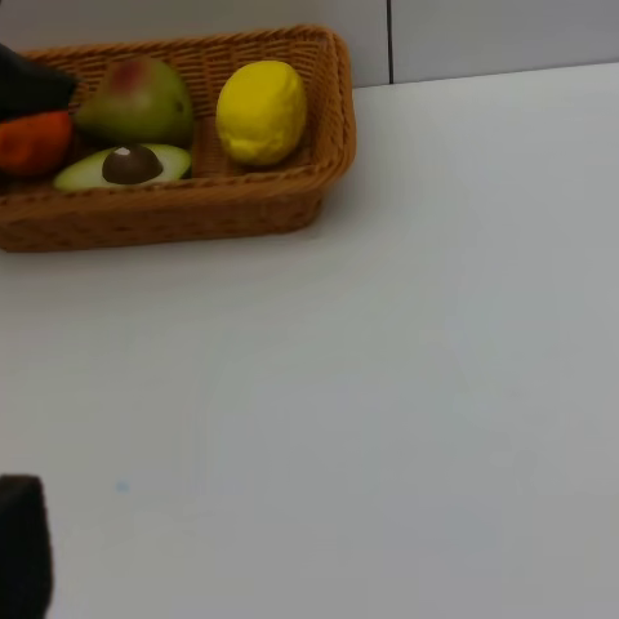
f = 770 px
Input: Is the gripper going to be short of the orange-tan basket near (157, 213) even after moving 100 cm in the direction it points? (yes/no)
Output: no
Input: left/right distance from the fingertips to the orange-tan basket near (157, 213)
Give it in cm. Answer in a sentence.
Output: Lining my fingers up with the orange-tan basket near (157, 213) takes a sideways move of 12.1 cm left.
